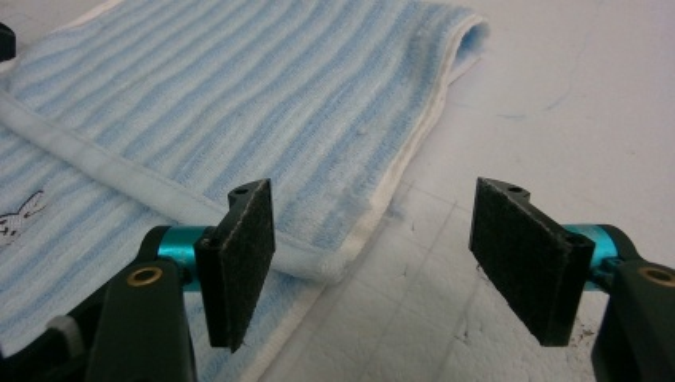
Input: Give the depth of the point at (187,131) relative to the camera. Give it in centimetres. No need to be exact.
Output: approximately 18 cm
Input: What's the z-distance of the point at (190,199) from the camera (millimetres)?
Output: approximately 151 mm
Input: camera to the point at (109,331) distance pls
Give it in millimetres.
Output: approximately 51 mm
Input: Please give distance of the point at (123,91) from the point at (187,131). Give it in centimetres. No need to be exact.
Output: approximately 6 cm
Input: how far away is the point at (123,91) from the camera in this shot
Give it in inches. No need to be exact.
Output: approximately 8 in
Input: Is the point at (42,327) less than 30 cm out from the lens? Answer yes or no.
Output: yes
